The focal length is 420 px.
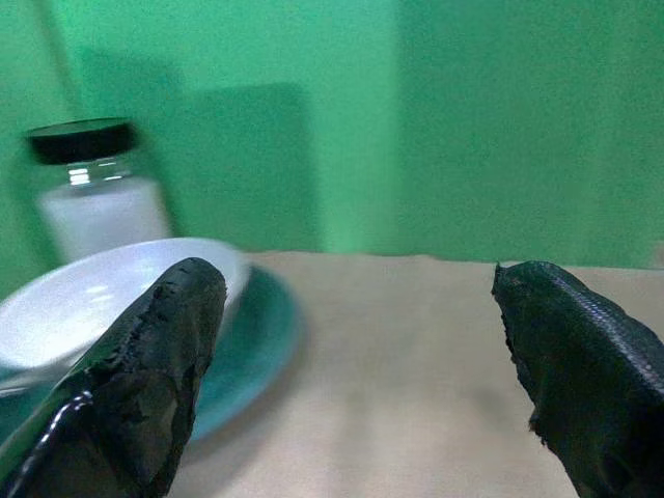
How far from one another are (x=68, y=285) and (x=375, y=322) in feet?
0.80

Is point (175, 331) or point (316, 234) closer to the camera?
point (175, 331)

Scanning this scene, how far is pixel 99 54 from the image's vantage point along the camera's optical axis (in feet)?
1.44

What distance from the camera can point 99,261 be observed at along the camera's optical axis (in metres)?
0.34

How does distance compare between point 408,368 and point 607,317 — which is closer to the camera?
point 607,317

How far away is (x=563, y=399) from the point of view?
0.07 meters

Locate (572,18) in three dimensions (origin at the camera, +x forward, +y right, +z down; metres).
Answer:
(0.315, 0.180, -0.169)

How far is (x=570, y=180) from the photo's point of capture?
1.180 feet

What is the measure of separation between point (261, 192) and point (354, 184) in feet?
0.34

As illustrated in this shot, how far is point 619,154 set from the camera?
34.2 centimetres

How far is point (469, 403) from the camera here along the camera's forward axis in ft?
0.86

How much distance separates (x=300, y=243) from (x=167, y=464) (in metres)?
0.39

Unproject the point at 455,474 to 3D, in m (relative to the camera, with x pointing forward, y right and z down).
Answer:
(0.220, 0.065, 0.121)

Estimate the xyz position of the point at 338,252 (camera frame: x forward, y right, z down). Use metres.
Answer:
(0.452, 0.007, 0.010)

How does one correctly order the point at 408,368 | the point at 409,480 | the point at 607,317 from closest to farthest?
the point at 607,317 < the point at 409,480 < the point at 408,368

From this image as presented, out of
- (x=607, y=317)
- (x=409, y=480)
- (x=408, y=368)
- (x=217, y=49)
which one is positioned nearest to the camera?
(x=607, y=317)

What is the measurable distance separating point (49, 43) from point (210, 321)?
0.50 meters

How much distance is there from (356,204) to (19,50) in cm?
36.9

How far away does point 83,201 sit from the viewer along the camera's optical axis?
0.40 meters

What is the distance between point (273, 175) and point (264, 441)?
0.879 ft

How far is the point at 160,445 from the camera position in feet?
0.23

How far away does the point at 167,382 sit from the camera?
0.231 ft

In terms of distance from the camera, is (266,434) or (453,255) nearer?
(266,434)
